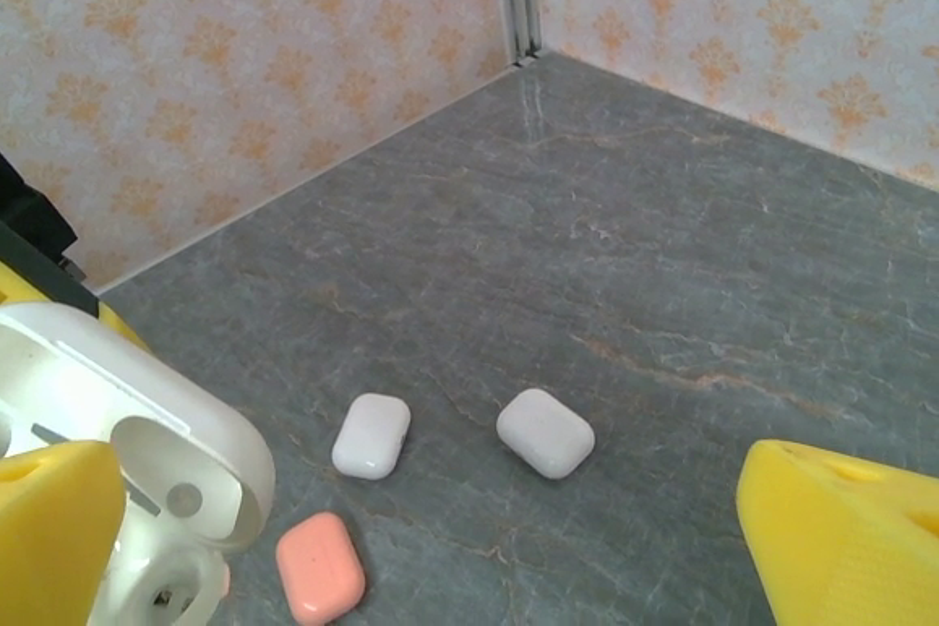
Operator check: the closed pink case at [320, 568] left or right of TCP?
left
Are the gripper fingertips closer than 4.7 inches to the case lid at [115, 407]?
yep
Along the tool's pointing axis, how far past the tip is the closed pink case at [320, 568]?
17.4 centimetres
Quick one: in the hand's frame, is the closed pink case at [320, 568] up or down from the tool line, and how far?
down by 26.2 centimetres
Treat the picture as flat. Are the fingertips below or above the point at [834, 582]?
above
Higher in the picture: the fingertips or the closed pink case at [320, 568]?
the fingertips
